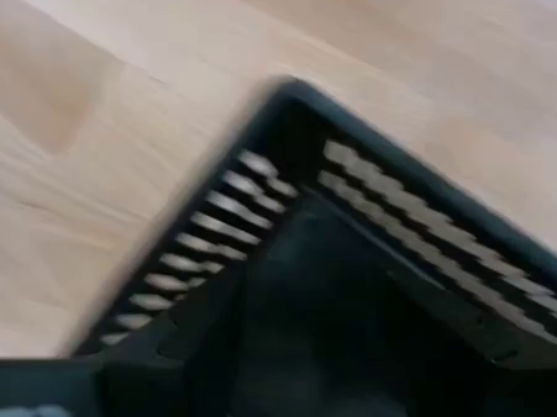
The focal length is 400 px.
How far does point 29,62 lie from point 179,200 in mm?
93

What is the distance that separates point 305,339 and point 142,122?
10.2 centimetres

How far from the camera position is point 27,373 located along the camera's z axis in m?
0.034

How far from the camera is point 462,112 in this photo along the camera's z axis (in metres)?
0.137

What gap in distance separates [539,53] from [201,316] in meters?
0.139

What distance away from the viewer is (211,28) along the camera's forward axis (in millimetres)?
154

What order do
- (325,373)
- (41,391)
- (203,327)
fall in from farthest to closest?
(325,373) → (203,327) → (41,391)

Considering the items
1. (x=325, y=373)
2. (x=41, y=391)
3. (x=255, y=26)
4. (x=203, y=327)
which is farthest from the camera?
(x=255, y=26)

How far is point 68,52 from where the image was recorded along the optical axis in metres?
0.163

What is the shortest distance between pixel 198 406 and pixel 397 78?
12.3cm

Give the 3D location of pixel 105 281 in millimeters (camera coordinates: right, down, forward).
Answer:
(-66, 28, 150)

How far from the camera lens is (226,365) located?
0.082 meters

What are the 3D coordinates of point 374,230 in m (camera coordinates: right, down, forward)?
(0.031, 0.007, 0.130)

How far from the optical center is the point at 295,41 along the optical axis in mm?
149

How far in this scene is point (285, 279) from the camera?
13.4cm

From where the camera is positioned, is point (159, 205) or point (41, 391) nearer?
point (41, 391)

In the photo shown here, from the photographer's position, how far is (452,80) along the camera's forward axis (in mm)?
138

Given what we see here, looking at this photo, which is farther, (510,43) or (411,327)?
(510,43)

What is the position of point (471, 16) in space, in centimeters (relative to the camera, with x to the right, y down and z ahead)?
(6.7, -6.7, 14.0)

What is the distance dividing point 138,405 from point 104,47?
0.521ft

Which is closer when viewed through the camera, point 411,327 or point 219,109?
point 411,327

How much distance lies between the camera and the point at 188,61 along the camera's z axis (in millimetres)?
155
